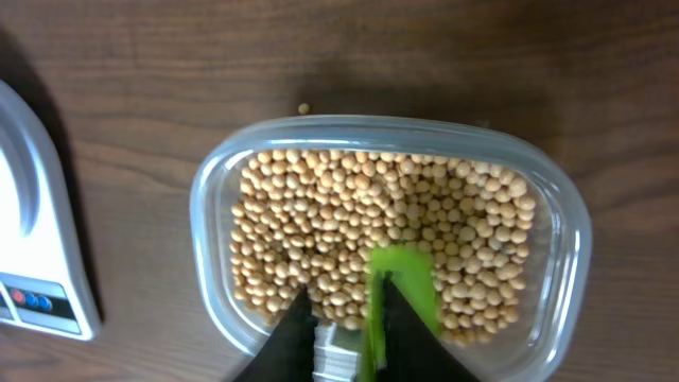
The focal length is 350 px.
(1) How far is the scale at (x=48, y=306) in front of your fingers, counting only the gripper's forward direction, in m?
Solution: 0.143
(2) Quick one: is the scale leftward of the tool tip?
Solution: Yes.
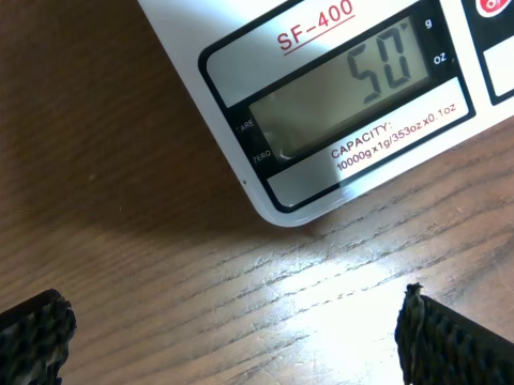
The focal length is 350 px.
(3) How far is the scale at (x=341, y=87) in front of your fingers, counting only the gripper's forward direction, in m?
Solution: 0.035
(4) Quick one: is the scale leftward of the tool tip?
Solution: No.
